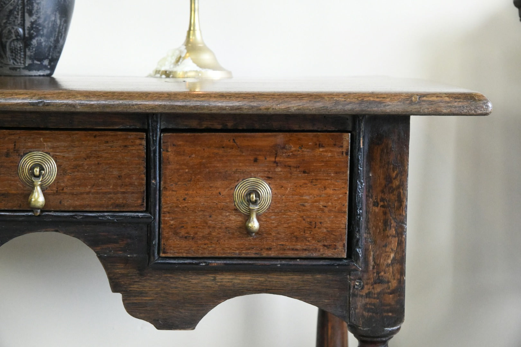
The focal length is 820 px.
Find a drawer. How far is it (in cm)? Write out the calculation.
Location: (286, 178)
Endpoints: (161, 196), (347, 192)
Size in pixels = √((347 - 161)² + (196 - 192)²) = 186 px
Physical size ≈ 20.6 cm
Distance from the camera = focal length × physical size / size in pixels = 820 × 20.6 / 186 = 90.8 cm
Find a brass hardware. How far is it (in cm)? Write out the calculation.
Location: (37, 177)
Endpoints: (36, 215), (37, 152)
Size in pixels = √((37 - 36)² + (215 - 152)²) = 63 px
Physical size ≈ 7.0 cm
Distance from the camera = focal length × physical size / size in pixels = 820 × 7.0 / 63 = 91.1 cm
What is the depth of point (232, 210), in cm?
90.7
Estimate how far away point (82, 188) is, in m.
0.90
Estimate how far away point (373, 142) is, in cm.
90.2
